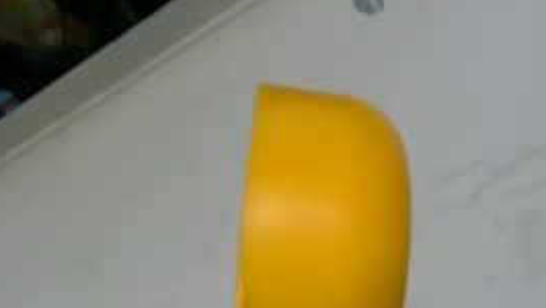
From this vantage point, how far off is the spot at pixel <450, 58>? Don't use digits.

forty-two centimetres

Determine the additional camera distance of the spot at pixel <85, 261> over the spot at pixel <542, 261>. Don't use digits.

seven centimetres

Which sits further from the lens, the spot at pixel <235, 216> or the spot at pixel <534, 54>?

the spot at pixel <235, 216>

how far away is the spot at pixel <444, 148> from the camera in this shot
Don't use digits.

forty-four centimetres

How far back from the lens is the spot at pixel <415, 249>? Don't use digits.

forty-eight centimetres

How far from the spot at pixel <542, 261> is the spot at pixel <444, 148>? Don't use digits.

eleven centimetres

